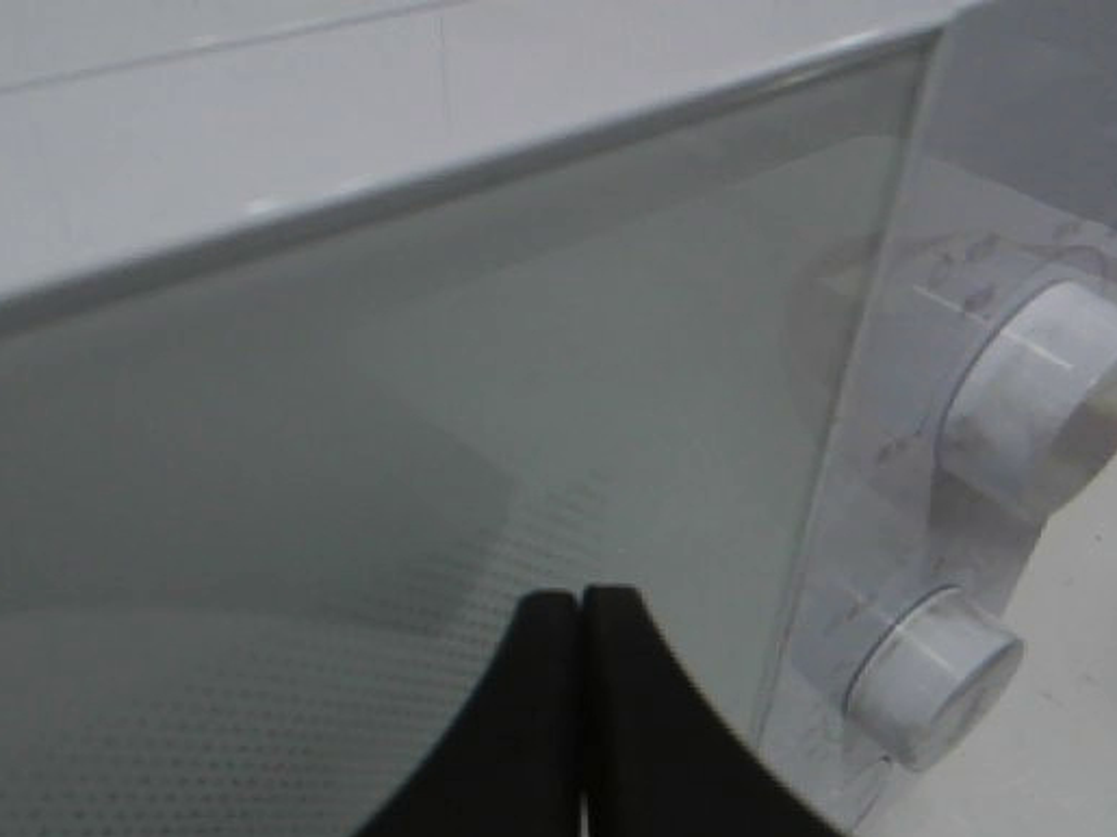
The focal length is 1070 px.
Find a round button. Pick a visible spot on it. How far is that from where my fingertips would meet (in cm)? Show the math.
Where the fingertips would meet: pixel (578, 754), depth ≈ 12.1 cm
Round button: pixel (946, 660), depth ≈ 23.1 cm
Forward = object depth − fingertip depth = 23.1 − 12.1 = 11.0 cm
Right of the fingertips ≈ 7.9 cm
Down from the fingertips ≈ 0.9 cm
Total distance = √(forward² + right² + down²) = √(11.0² + 7.9² + 0.9²) = 13.6 cm
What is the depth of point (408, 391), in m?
0.10
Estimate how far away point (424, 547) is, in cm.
11.7
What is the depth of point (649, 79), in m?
0.11
